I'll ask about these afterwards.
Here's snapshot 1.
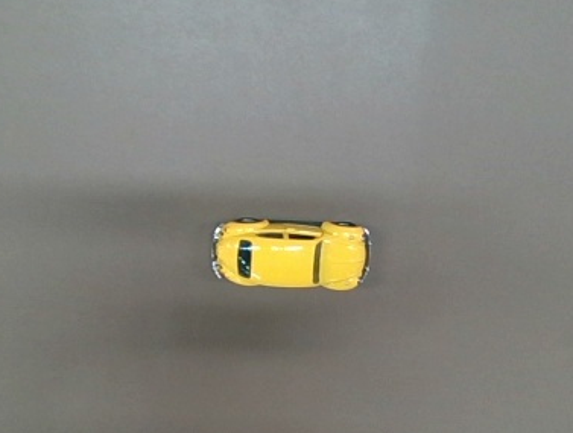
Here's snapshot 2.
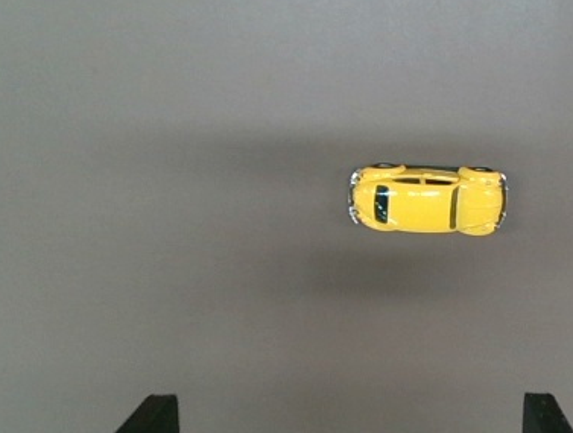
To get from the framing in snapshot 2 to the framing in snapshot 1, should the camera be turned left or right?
Right
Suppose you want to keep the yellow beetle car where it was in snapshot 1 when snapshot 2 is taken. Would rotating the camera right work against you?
No
